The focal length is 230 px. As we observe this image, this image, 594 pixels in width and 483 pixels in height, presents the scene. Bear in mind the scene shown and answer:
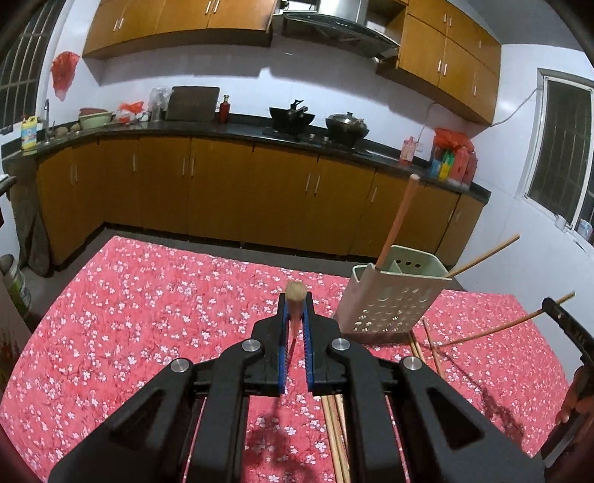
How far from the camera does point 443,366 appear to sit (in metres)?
0.30

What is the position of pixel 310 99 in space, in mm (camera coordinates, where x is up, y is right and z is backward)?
(1127, 110, -1595)

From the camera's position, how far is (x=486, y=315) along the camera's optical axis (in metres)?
0.44

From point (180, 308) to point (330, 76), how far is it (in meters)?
1.91

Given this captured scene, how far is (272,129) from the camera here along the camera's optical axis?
4.989 ft

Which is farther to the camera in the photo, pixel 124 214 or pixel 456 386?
pixel 124 214

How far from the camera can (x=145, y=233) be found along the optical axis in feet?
4.79

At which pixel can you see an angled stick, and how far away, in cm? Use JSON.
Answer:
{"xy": [485, 256], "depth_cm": 22.6}

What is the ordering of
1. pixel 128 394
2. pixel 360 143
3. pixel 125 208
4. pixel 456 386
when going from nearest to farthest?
pixel 128 394 → pixel 456 386 → pixel 125 208 → pixel 360 143

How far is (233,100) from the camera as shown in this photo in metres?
1.54

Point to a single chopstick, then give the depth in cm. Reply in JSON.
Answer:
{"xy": [295, 298], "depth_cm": 10.9}

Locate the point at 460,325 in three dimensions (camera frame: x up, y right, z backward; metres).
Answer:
(-0.185, 0.362, -0.393)

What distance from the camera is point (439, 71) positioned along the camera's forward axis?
1158 millimetres

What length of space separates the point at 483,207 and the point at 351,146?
134.2cm

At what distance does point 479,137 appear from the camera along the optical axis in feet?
5.08

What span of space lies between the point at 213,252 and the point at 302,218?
24.84 inches

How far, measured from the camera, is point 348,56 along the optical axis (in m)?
1.41

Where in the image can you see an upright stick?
(398, 218)

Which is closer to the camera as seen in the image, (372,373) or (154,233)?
(372,373)

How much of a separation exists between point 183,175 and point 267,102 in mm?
891
